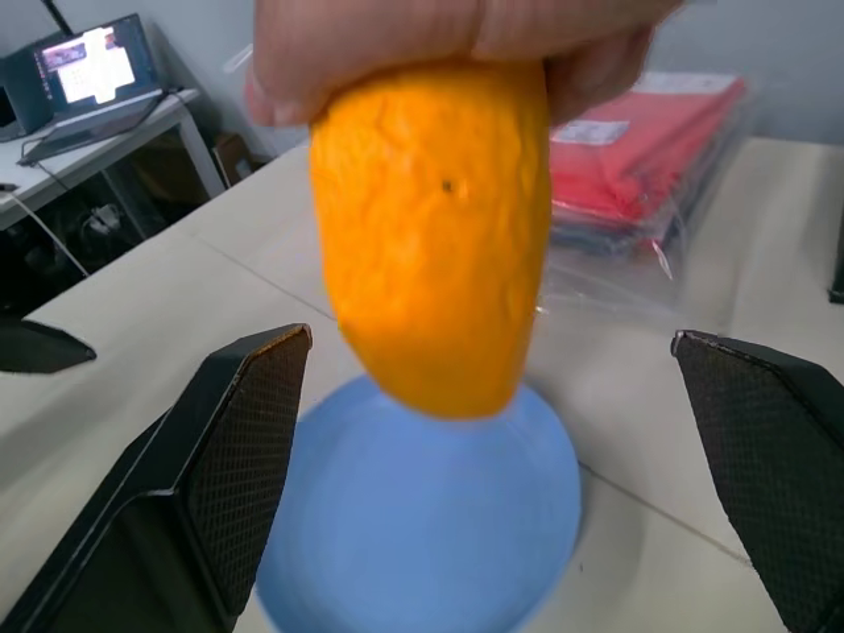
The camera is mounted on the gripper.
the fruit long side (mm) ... 69
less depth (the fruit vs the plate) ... fruit
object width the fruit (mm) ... 46
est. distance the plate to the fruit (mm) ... 248
